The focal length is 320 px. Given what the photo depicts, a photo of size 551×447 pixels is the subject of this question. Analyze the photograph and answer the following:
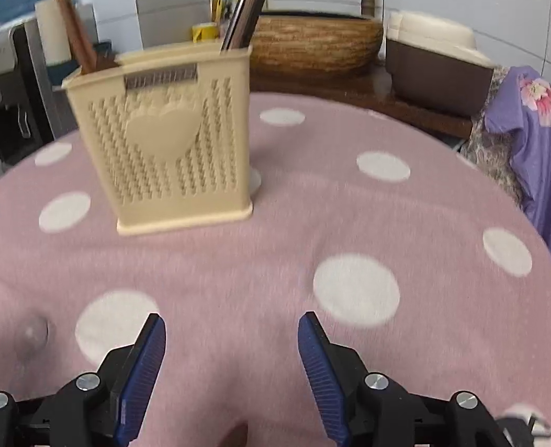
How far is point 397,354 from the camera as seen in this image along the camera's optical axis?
0.20 m

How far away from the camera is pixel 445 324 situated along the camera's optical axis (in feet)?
0.70

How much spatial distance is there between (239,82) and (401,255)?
0.19 metres

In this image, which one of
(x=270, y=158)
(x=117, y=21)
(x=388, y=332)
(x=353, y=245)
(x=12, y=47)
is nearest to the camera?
(x=388, y=332)

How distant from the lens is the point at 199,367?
18.8 cm

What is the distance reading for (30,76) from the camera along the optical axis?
1.742 ft

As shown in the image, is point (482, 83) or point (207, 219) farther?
point (482, 83)

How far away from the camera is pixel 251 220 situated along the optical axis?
29.8 centimetres

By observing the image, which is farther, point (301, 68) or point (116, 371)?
point (301, 68)

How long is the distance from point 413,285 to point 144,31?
0.84 m

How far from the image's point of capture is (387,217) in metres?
0.31

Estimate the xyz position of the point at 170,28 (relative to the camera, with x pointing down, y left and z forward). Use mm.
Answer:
(-575, 284, 776)

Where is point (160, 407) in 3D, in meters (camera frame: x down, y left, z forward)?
(0.113, 0.068, 0.165)

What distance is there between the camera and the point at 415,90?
0.54m

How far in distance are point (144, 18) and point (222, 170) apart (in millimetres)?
699

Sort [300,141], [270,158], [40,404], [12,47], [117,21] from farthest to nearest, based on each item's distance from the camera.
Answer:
1. [117,21]
2. [12,47]
3. [300,141]
4. [270,158]
5. [40,404]

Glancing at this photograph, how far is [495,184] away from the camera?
14.51 inches

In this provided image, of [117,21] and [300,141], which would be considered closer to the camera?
[300,141]

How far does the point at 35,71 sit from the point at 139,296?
27.18 inches

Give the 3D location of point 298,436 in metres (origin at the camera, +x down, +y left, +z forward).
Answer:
(0.122, -0.017, 0.156)

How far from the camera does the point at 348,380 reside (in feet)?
0.26

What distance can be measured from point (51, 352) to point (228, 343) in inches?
5.38

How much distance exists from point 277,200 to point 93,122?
0.19 metres
